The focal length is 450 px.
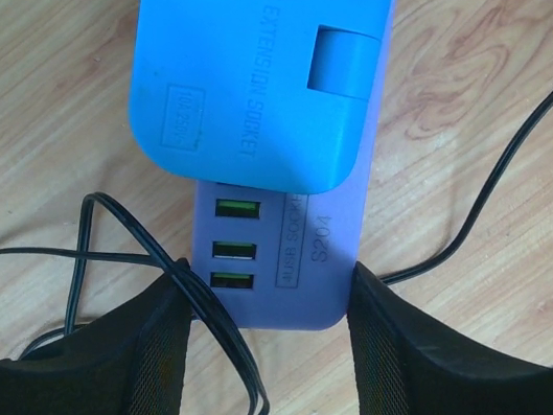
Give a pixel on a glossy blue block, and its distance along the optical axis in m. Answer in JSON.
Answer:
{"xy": [263, 55], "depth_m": 0.092}

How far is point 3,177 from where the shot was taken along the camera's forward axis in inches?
5.63

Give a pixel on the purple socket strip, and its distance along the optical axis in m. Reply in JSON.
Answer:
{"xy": [285, 254], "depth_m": 0.123}

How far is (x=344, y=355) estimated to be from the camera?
18.0 cm

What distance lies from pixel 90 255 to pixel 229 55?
0.305 feet

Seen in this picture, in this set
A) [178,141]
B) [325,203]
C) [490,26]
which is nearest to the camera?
[178,141]

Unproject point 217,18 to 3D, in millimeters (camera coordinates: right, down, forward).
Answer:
(-12, -38, 89)

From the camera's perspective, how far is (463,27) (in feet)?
0.500

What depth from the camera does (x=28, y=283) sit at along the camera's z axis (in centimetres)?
15.3

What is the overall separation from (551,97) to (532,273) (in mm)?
70

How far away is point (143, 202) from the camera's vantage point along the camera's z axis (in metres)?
0.152

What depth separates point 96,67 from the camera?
5.47 inches

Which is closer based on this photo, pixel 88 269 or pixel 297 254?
pixel 297 254

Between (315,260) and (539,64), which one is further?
(539,64)

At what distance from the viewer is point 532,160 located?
16.9cm

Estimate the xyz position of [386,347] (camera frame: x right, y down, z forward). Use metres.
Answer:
(0.020, 0.026, 0.083)

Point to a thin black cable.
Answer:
[139,249]

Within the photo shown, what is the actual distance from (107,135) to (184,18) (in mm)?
68

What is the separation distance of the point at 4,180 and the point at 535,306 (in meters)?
0.206

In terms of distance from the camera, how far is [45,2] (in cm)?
13.2
